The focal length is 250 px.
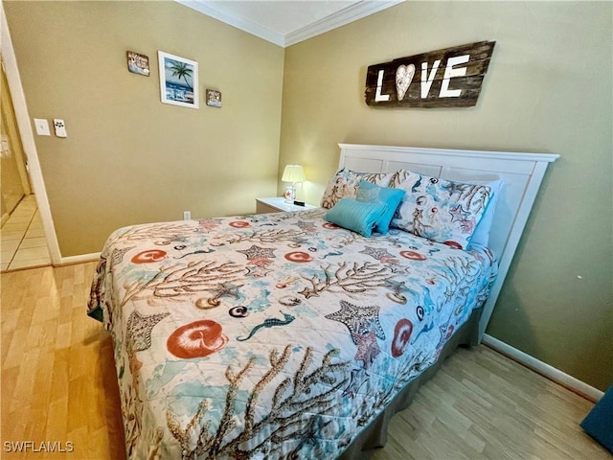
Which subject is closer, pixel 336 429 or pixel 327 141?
pixel 336 429

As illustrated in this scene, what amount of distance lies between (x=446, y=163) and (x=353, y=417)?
1.77 metres

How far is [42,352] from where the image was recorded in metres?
1.36

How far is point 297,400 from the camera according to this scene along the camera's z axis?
1.94 ft

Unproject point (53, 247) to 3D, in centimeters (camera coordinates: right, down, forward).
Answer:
(-222, 16, 216)

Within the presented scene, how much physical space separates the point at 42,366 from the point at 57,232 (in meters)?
1.38

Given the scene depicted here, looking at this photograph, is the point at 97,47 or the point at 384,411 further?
the point at 97,47

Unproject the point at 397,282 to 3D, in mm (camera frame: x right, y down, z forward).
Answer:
(374, 216, 1020)

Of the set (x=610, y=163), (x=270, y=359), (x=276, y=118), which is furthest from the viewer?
(x=276, y=118)

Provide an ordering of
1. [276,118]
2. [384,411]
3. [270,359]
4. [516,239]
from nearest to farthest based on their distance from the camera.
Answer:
[270,359], [384,411], [516,239], [276,118]

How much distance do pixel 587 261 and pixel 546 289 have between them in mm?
260

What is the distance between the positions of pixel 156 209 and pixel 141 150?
595 mm

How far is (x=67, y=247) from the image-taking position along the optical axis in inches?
87.9

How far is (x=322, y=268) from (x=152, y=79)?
248 cm

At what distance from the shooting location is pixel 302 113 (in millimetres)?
2949

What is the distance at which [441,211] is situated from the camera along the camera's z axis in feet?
5.17

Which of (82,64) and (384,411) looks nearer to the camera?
(384,411)

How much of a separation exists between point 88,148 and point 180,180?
78cm

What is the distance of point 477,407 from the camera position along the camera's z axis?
4.20 ft

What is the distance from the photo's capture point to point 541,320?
1.56 metres

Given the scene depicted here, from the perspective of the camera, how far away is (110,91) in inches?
83.6

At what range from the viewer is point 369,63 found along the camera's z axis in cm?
225

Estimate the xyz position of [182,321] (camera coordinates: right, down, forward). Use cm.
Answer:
(-36, 26, 71)
